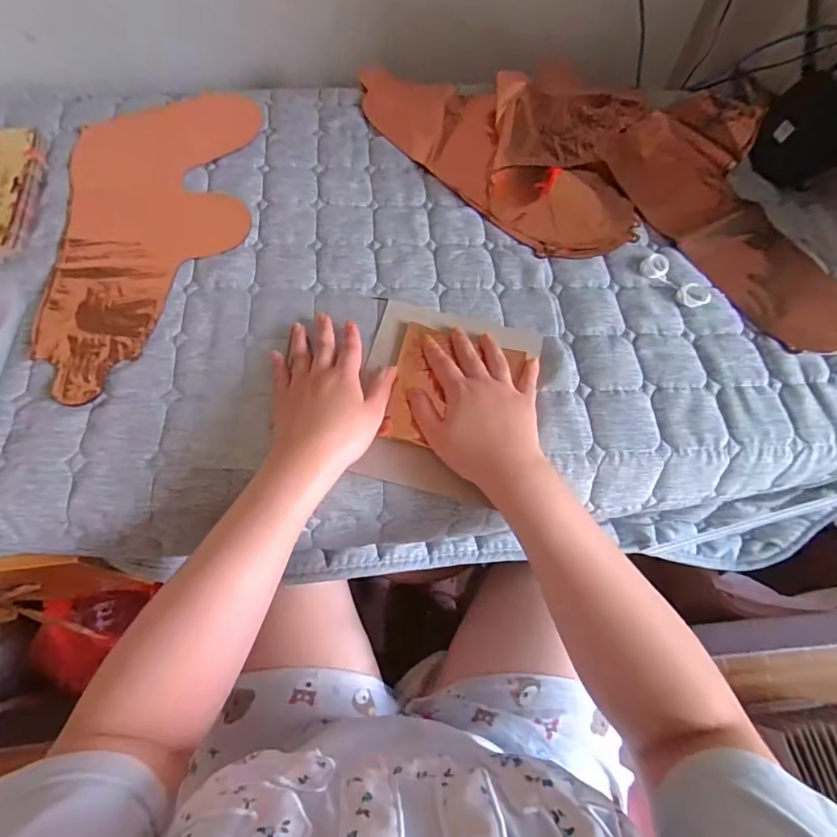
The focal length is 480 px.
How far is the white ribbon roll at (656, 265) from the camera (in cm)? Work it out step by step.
Edges: (639, 266), (669, 266)
Real size ≈ 3.4 cm
Size in pixels = 669 - 639 = 30 px
Distance from the camera = focal length * real size / size in pixels = 480 * 3.4 / 30 = 54.4 cm
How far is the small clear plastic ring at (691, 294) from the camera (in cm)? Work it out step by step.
Edges: (674, 295), (712, 295)
Real size ≈ 4.0 cm
Size in pixels = 712 - 674 = 38 px
Distance from the camera = focal length * real size / size in pixels = 480 * 4.0 / 38 = 50.5 cm
